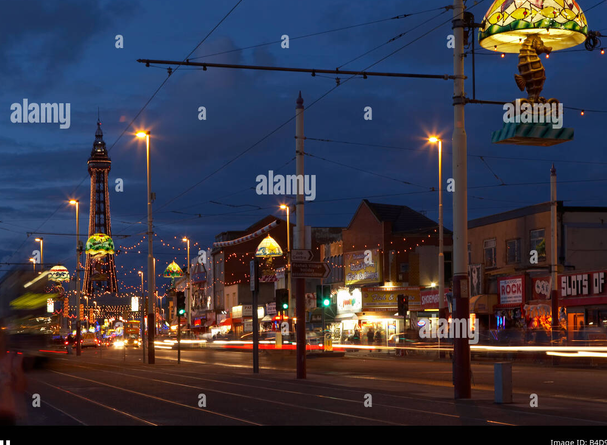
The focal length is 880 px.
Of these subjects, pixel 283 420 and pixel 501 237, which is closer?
pixel 283 420

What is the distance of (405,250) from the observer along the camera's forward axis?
221 feet

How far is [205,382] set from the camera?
26.8m

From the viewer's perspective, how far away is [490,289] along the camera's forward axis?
182 ft

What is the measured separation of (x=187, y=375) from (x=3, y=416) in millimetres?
22190

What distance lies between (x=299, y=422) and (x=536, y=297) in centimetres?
3810

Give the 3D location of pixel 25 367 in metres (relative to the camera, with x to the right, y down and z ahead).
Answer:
(-10.87, 5.70, 34.17)

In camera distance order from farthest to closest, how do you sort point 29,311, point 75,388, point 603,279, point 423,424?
1. point 603,279
2. point 29,311
3. point 75,388
4. point 423,424

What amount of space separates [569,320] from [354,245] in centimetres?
2625

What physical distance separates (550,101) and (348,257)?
57101 millimetres

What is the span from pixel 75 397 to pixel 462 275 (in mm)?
9601

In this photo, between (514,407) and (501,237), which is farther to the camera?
(501,237)

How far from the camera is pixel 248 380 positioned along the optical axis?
27989 mm

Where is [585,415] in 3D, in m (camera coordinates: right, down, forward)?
(5.16, 3.53, 16.18)

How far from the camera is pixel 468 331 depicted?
18778 millimetres

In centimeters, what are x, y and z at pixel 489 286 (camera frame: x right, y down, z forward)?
(1176, 404, 5574)

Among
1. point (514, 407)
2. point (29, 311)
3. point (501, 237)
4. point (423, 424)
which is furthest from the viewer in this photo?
point (501, 237)

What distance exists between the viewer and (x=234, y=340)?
68.3 m

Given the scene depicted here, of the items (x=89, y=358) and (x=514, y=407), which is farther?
(x=89, y=358)

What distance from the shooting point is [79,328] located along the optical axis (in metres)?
59.6

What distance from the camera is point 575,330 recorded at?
1740 inches

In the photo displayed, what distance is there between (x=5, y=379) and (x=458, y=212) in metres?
11.7

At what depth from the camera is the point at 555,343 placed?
135 ft
